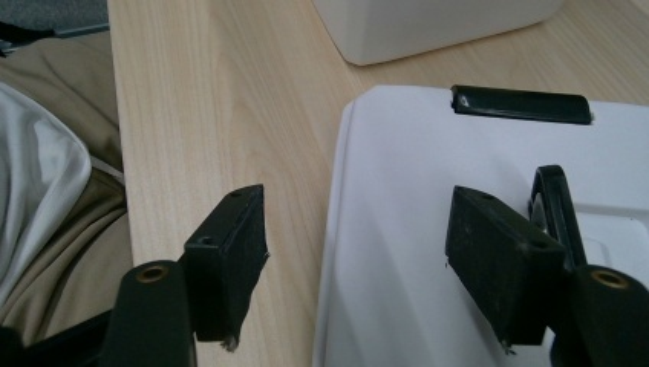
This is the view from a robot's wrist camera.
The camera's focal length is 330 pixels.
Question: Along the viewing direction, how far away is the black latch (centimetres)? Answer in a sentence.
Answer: Measured from the camera, the black latch is 17 centimetres away.

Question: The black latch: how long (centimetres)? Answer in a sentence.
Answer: Taking its longest dimension, the black latch measures about 7 centimetres.

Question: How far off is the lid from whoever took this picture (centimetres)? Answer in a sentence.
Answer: The camera is separated from the lid by 14 centimetres.

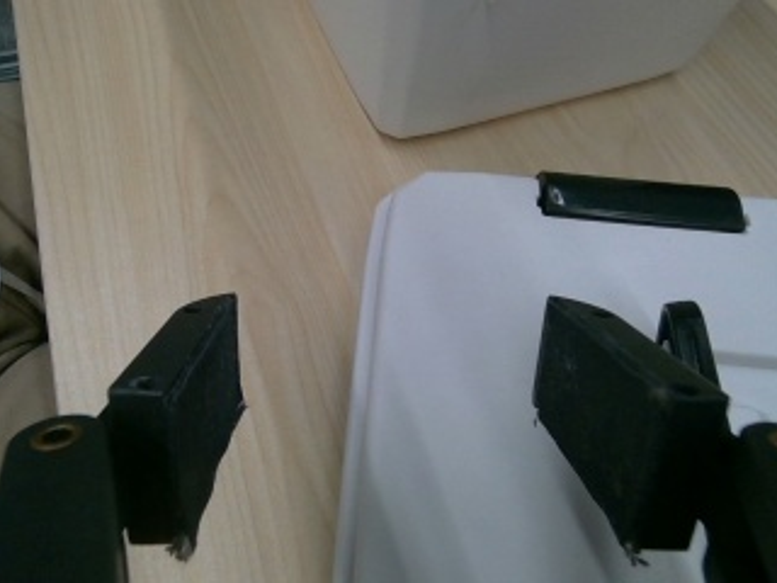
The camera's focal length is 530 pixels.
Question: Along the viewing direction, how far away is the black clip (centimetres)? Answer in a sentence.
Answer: Measured from the camera, the black clip is 18 centimetres away.

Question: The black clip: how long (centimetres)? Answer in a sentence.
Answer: Taking its longest dimension, the black clip measures about 7 centimetres.

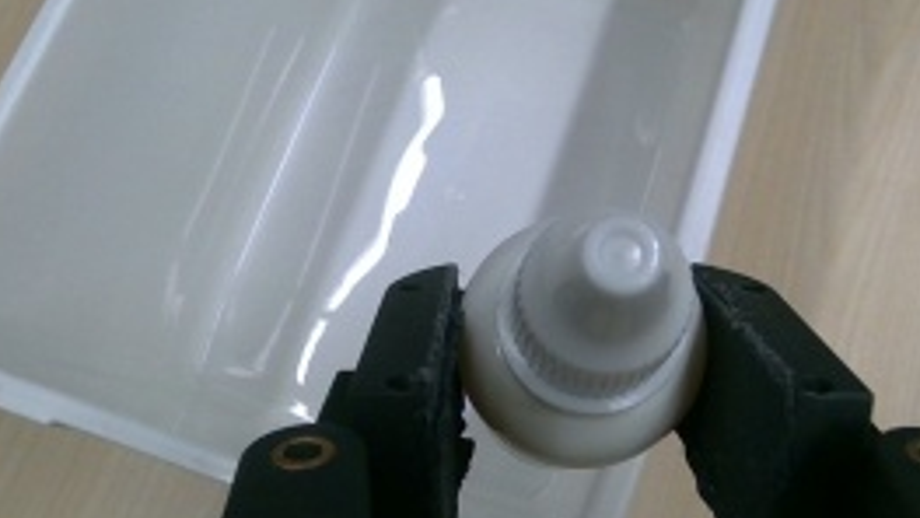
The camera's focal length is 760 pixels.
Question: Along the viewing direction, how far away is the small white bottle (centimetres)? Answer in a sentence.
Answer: Measured from the camera, the small white bottle is 8 centimetres away.

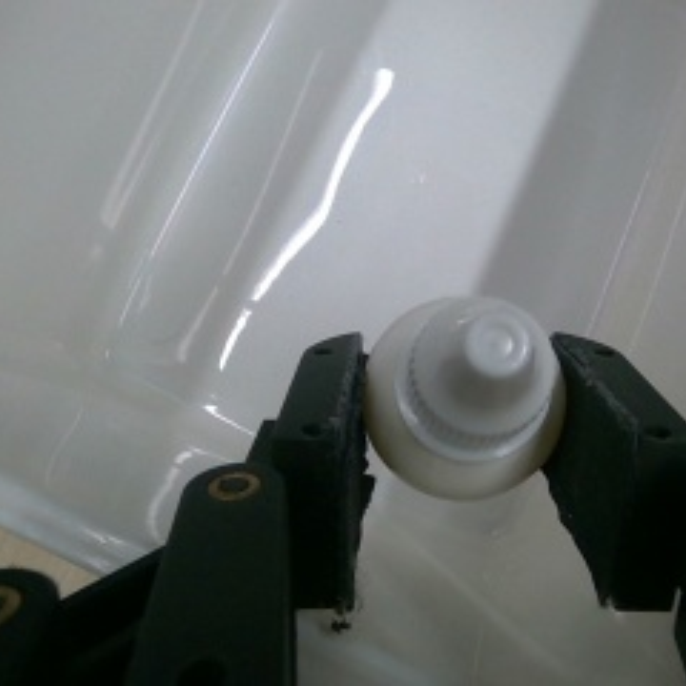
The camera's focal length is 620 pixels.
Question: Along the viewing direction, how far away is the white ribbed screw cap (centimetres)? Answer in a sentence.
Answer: Measured from the camera, the white ribbed screw cap is 8 centimetres away.

